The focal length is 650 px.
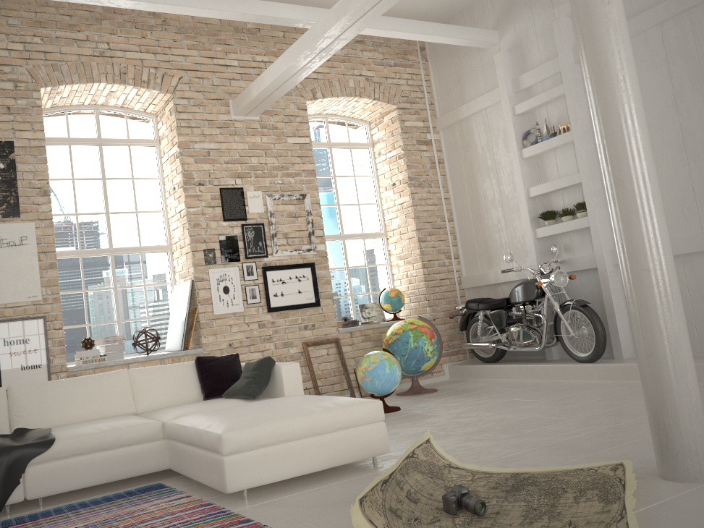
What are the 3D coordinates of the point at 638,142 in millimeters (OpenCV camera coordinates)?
(1397, -601, 3378)

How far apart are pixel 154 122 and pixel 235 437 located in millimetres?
5154

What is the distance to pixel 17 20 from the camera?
627 cm

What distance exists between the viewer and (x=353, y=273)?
8960mm

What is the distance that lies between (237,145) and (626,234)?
199 inches

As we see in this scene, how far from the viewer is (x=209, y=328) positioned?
6.97 m

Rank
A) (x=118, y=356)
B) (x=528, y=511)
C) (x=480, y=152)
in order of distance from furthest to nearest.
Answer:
(x=480, y=152), (x=118, y=356), (x=528, y=511)

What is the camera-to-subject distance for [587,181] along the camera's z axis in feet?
23.9

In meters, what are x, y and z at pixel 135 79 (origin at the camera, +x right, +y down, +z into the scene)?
(-2.39, -2.05, 6.89)

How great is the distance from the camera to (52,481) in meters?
4.00

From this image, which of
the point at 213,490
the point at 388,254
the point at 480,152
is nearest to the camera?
the point at 213,490

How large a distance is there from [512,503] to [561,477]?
46cm

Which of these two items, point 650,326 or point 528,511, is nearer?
point 528,511

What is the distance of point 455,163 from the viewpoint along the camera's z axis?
910 cm

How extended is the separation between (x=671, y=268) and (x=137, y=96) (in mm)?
5831

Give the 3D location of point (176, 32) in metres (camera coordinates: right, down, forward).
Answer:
(-2.03, -2.69, 7.25)

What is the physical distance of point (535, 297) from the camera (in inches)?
297

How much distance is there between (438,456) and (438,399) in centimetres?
315

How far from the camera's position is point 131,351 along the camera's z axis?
7.12 m

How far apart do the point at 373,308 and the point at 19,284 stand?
469cm

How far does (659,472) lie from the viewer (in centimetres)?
337

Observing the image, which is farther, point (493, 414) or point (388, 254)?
point (388, 254)

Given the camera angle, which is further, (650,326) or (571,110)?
(571,110)
